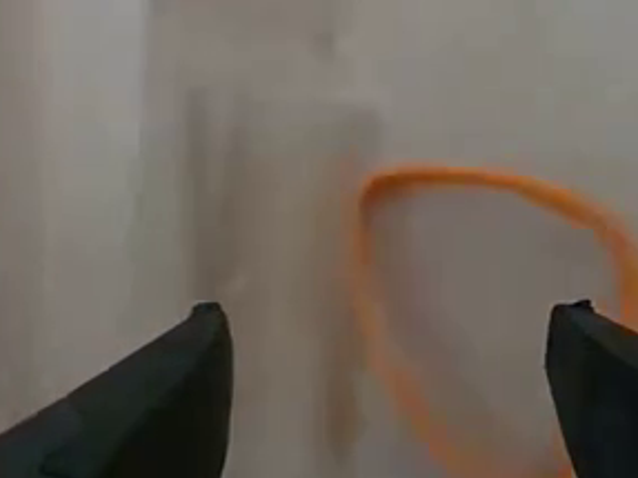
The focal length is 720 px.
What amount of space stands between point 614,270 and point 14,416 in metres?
0.117

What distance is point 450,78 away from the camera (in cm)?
13.5

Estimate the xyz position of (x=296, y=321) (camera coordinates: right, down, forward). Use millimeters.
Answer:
(-4, 15, 137)

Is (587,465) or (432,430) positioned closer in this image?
(587,465)

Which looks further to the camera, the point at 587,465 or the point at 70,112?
the point at 70,112

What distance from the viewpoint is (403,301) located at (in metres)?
0.137

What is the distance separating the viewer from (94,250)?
0.134m

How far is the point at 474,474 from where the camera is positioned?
14.1 cm

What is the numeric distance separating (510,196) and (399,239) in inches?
0.90

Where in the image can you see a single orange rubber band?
(503, 325)

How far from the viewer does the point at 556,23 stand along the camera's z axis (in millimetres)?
135

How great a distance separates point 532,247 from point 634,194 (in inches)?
0.89

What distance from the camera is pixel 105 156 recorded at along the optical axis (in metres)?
0.133

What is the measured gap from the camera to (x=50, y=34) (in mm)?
131

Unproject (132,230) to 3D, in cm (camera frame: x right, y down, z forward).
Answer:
(-3.5, -0.2, 13.4)

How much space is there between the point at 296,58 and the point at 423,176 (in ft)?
0.106

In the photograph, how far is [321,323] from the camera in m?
0.137
